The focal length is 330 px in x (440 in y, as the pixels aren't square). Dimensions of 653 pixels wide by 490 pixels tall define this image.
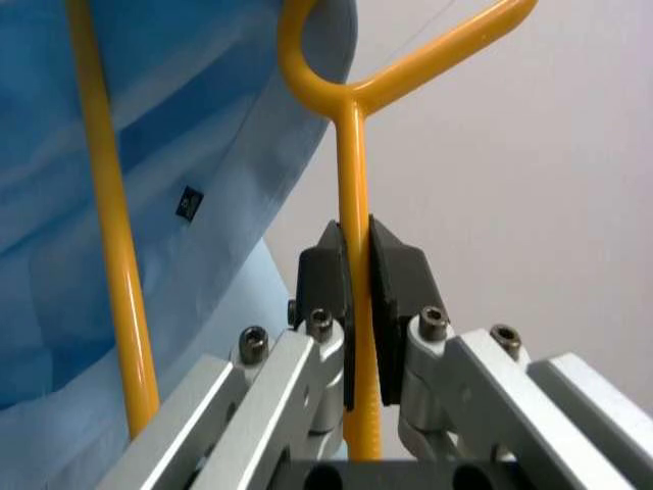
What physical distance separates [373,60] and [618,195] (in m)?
0.439

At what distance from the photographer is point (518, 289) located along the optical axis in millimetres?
563

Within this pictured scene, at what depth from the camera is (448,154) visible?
57.7cm

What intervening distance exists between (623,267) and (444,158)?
0.315 meters

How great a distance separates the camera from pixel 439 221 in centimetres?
58.2

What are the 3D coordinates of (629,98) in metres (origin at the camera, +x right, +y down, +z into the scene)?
(0.501, -0.173, 0.545)

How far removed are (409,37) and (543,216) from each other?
323 millimetres

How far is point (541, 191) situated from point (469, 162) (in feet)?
0.397

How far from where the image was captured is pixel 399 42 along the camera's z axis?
0.589 metres

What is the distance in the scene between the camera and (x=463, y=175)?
22.61 inches

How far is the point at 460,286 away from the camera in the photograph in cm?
57.5

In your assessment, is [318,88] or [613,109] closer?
[318,88]

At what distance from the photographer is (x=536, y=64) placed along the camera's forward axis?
0.565 metres

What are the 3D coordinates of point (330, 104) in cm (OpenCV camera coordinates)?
(0.3, -4.2, 13.6)

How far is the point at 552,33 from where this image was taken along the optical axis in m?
0.565

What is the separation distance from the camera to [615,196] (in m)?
0.543

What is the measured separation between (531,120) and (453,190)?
0.501 feet

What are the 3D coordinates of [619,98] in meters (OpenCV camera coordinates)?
(0.488, -0.174, 0.547)

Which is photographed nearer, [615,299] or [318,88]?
[318,88]

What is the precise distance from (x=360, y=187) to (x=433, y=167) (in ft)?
1.614
